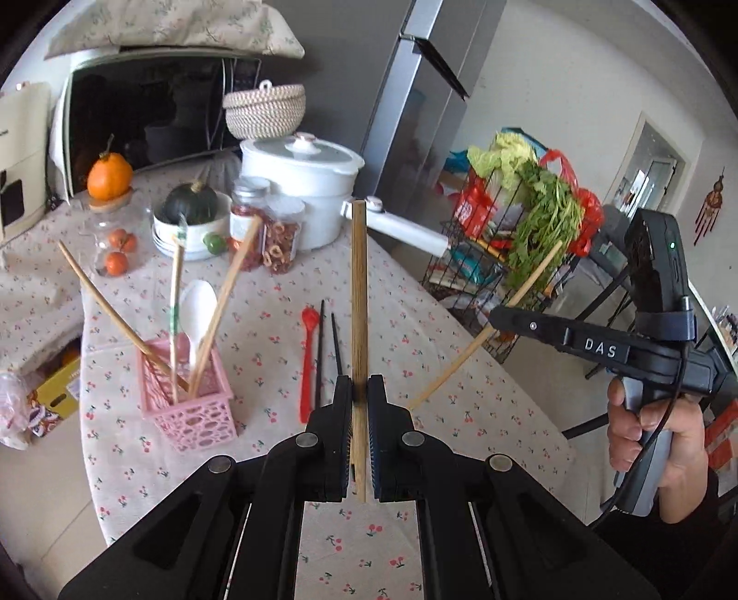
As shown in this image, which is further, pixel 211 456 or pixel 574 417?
pixel 574 417

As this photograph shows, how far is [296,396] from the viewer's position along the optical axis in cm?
31.8

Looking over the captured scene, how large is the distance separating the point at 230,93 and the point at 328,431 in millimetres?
592

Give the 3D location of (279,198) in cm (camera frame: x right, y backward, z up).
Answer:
(-12.7, -40.8, 17.8)

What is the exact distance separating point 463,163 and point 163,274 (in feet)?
8.851

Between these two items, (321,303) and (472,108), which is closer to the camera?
(321,303)

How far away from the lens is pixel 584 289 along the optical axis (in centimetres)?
232.1

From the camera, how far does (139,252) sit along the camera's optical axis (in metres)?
0.395

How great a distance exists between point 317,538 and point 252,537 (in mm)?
239

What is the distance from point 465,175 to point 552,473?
2676 mm

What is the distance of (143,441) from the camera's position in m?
0.212

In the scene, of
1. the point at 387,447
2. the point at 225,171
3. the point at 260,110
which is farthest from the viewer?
the point at 225,171

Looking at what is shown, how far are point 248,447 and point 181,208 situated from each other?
377mm

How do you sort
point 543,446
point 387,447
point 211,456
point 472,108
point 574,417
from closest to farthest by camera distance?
point 387,447, point 211,456, point 543,446, point 574,417, point 472,108

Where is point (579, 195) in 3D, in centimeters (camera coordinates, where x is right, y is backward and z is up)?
(43.8, -40.4, 23.3)

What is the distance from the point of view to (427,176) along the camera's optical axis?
1.132 meters

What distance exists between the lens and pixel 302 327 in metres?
0.399

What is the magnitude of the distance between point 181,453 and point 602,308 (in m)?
2.789

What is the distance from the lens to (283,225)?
40.8 cm

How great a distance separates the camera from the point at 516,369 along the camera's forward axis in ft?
3.176

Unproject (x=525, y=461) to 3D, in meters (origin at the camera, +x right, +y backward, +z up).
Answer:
(0.230, -0.306, -0.208)

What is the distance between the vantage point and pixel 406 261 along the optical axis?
118.8 cm

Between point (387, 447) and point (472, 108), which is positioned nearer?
point (387, 447)
